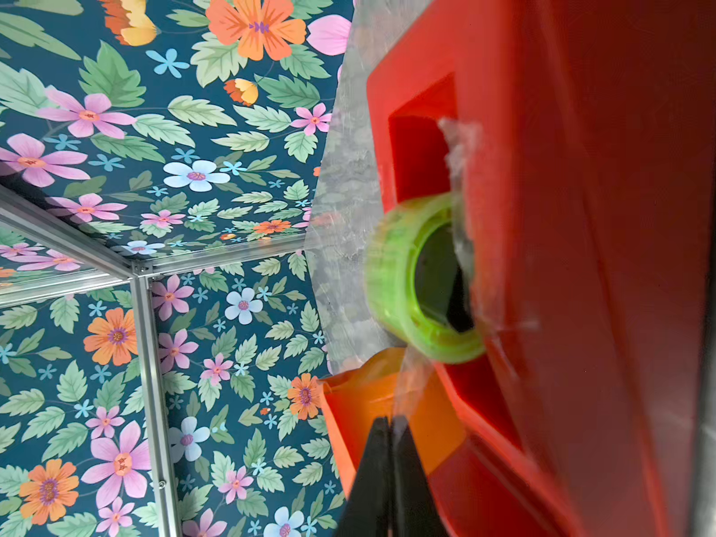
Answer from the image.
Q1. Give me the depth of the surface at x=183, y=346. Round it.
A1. 0.76 m.

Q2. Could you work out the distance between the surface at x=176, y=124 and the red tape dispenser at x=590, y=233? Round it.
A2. 0.44 m.

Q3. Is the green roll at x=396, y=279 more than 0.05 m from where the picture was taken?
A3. Yes.

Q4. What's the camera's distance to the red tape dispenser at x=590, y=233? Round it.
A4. 0.05 m.

